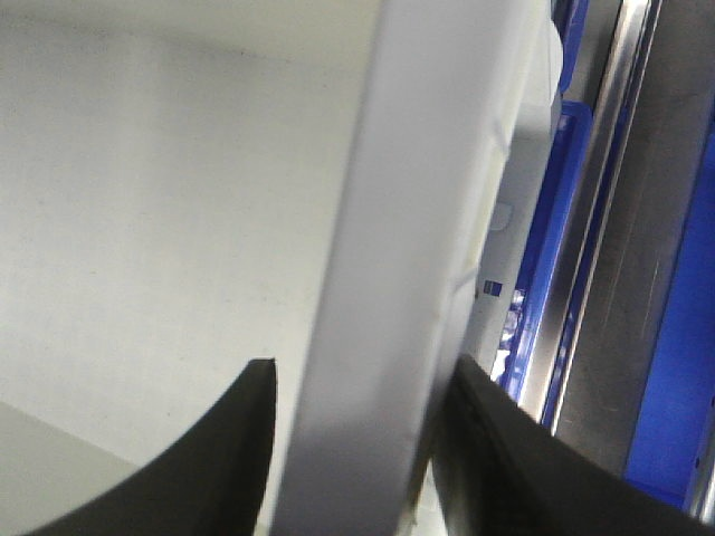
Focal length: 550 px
<question>Please tell me the depth of the spot at pixel (31, 283) as seen from the camera. Measure in cm. Return JSON.</question>
<answer>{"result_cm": 35.3}</answer>
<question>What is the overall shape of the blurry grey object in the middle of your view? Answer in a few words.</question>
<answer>Long and narrow</answer>
<question>Given the steel rail near (635, 207) and the spot at pixel (418, 200), return the one closer to the camera. Return JSON.</question>
<answer>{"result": "spot at pixel (418, 200)"}</answer>
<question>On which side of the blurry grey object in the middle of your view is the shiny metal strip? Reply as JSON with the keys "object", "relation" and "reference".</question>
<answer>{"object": "shiny metal strip", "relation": "to the right of", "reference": "blurry grey object"}</answer>
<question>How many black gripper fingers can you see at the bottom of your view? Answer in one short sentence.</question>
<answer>There are two black gripper fingers.</answer>
